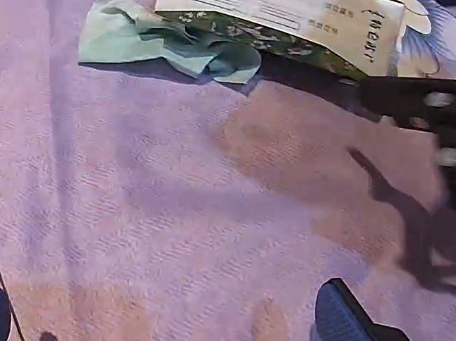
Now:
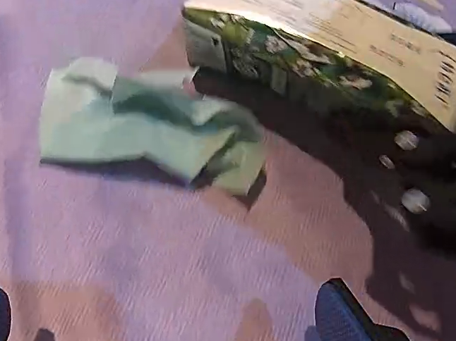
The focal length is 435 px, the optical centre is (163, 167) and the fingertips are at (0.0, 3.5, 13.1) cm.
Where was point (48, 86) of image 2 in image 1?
[89, 16]
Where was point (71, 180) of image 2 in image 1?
[102, 78]
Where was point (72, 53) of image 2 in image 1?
out of view
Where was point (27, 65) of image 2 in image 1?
[71, 4]
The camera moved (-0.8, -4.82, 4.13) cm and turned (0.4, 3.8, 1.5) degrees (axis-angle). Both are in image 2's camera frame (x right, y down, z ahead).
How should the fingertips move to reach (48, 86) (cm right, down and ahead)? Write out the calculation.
Same point in image 1: (89, 16)
Lens distortion: too large to triangulate
Depth ≈ 20.3 cm
Right of the camera ≈ -5.6 cm
Down from the camera ≈ -4.0 cm
Offset = (right, down, depth) - fingertips = (-5.6, -4.0, 20.3) - (0.0, 3.5, 13.1) = (-5.6, -7.5, 7.2) cm
Between the fingers? no
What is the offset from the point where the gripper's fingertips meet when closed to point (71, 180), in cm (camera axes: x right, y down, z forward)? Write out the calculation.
Same point in image 1: (102, 78)
Lens distortion: small
Without the rotation = (102, 78) rotated by (-0.4, -3.8, -1.5) degrees = (70, 82)
Parallax in y = 82 - 180 = -98 px
Pixels from centre = 82 - 167 = -85 px
Depth = (focal length × move down - pixels from centre × move ahead) / parallax = (435 × (-4.82) - (-85) × 4.13) / (-98) = (-2096.7 - (-351.05)) / (-98) = -1745.65 / (-98) = 17.8 cm
Right of the camera = (x - centre x) × depth / focal length = (71 - 163) × 17.8 / 435 = -3.8 cm
Down from the camera = (y - centre y) × depth / focal length = (180 - 167) × 17.8 / 435 = 0.5 cm
Offset = (right, down, depth) - fingertips = (-3.8, 0.5, 17.8) - (0.0, 3.5, 13.1) = (-3.8, -3.0, 4.7) cm
Between the fingers? no
